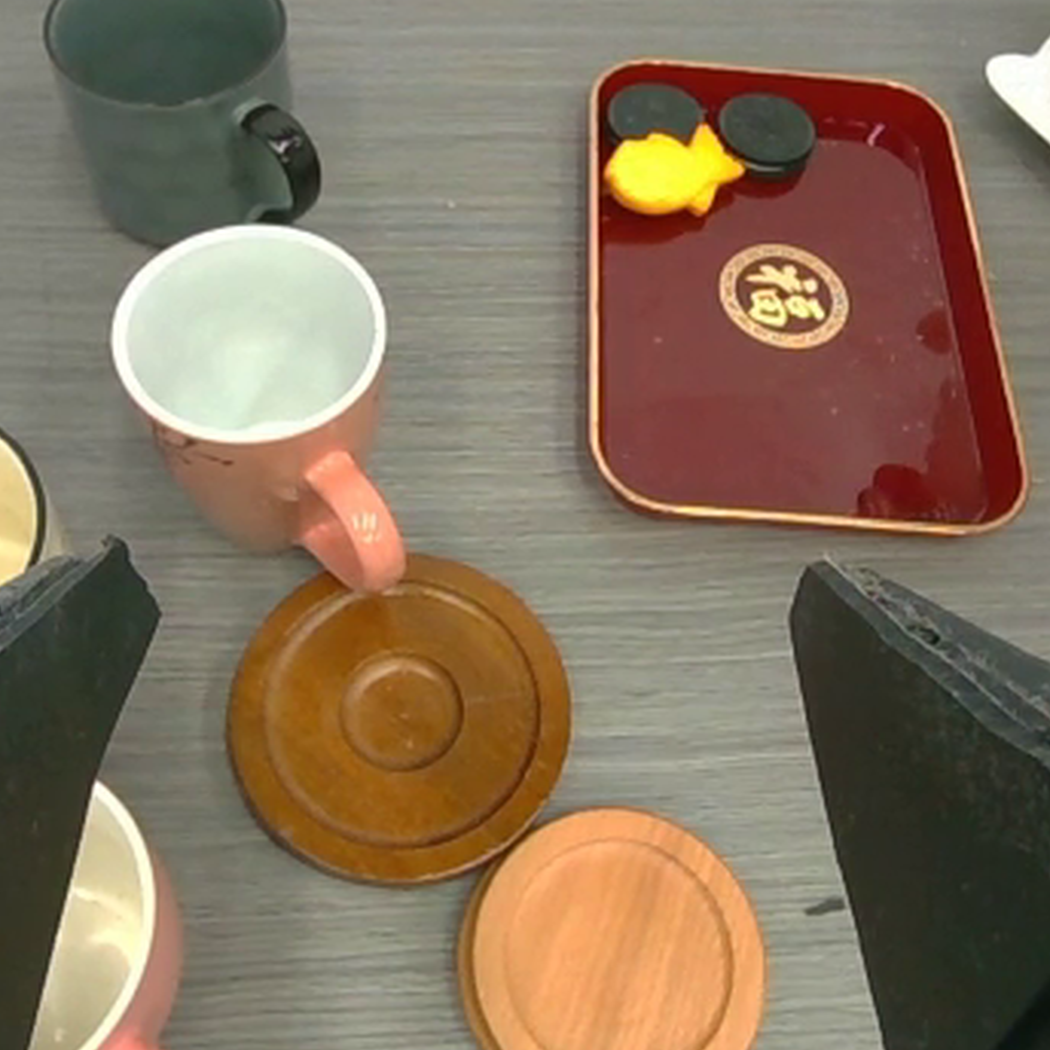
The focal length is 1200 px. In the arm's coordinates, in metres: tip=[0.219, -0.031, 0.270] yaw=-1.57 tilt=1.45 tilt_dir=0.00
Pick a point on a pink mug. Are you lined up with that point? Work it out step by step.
Pink mug: pixel (248, 340)
Going straight down, the gripper lands at: (424, 960)
Error right in the picture ≈ -0.066 m
Error up in the picture ≈ 0.187 m
Picture right, in the arm's axes = (cos(yaw), sin(yaw)) = (cos(-1.57), sin(-1.57)) = (0.001, -1.000)
Picture up, in the arm's axes = (-sin(yaw), cos(yaw)) = (1.000, 0.001)
Move = error right × picture right + error up × picture up = -0.066 × (0.001, -1.000) + 0.187 × (1.000, 0.001) = (0.187, 0.066) m
Target = tip + move = (0.219, -0.031) + (0.187, 0.066) = (0.406, 0.035) m
Length of the move = √(0.187² + 0.066²) = 0.198 m
Lined up (within 0.02 m)? 0.198 ≥ 0.02, so no
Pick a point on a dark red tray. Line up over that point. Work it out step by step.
Dark red tray: pixel (865, 410)
Going straight down, the gripper lands at: (424, 960)
Error right in the picture ≈ 0.172 m
Error up in the picture ≈ 0.206 m
Picture right, in the arm's axes = (cos(yaw), sin(yaw)) = (cos(-1.57), sin(-1.57)) = (0.001, -1.000)
Picture up, in the arm's axes = (-sin(yaw), cos(yaw)) = (1.000, 0.001)
Move = error right × picture right + error up × picture up = 0.172 × (0.001, -1.000) + 0.206 × (1.000, 0.001) = (0.206, -0.172) m
Target = tip + move = (0.219, -0.031) + (0.206, -0.172) = (0.425, -0.203) m
Length of the move = √(0.206² + (-0.172)²) = 0.268 m
Lined up before moving (within 0.02 m)? 0.268 ≥ 0.02, so no
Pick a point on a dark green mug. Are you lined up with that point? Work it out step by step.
Dark green mug: pixel (166, 41)
Going straight down, the gripper lands at: (424, 960)
Error right in the picture ≈ -0.116 m
Error up in the picture ≈ 0.341 m
Picture right, in the arm's axes = (cos(yaw), sin(yaw)) = (cos(-1.57), sin(-1.57)) = (0.001, -1.000)
Picture up, in the arm's axes = (-sin(yaw), cos(yaw)) = (1.000, 0.001)
Move = error right × picture right + error up × picture up = -0.116 × (0.001, -1.000) + 0.341 × (1.000, 0.001) = (0.341, 0.116) m
Target = tip + move = (0.219, -0.031) + (0.341, 0.116) = (0.560, 0.085) m
Length of the move = √(0.341² + 0.116²) = 0.360 m
Lined up (within 0.02 m)? 0.360 ≥ 0.02, so no
